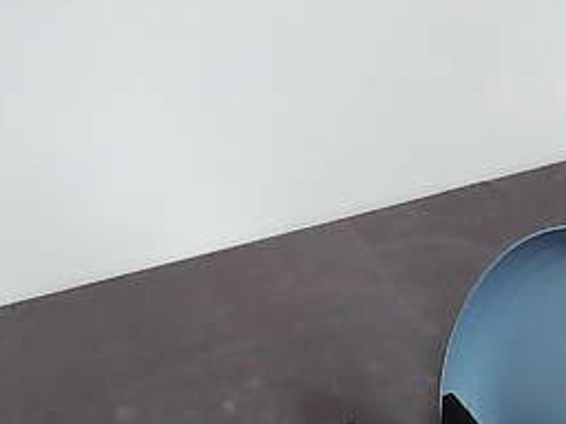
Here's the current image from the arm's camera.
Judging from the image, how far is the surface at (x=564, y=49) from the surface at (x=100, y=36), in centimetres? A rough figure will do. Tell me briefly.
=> The real-world distance between the surface at (x=564, y=49) and the surface at (x=100, y=36) is approximately 44 centimetres.
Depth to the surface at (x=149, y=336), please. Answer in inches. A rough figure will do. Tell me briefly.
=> The surface at (x=149, y=336) has a depth from the camera of 33 inches.
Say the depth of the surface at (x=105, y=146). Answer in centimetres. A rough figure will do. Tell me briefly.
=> From the lens, the surface at (x=105, y=146) is about 88 centimetres away.
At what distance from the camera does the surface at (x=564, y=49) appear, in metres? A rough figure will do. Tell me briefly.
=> Measured from the camera, the surface at (x=564, y=49) is 0.98 metres away.
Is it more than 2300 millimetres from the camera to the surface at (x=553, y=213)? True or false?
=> false
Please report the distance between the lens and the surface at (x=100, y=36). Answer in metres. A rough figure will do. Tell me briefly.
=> The surface at (x=100, y=36) has a depth from the camera of 0.84 metres.
